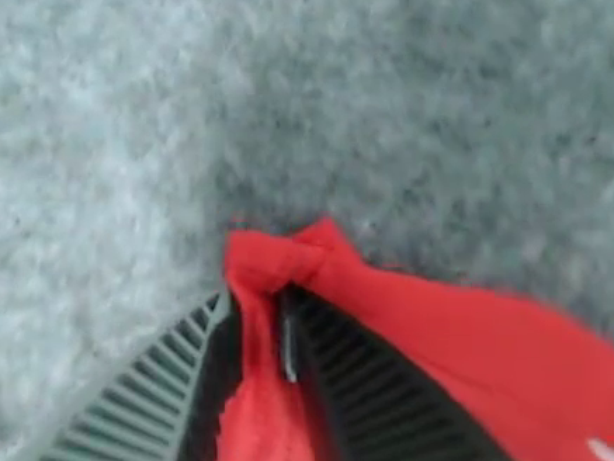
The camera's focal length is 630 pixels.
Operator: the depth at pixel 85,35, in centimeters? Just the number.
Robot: 11.0
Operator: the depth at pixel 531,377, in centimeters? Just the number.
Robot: 12.9
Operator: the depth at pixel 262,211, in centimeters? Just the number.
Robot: 12.1
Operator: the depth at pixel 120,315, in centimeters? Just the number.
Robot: 12.5
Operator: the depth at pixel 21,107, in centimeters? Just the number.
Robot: 11.2
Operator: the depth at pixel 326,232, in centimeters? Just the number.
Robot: 12.3
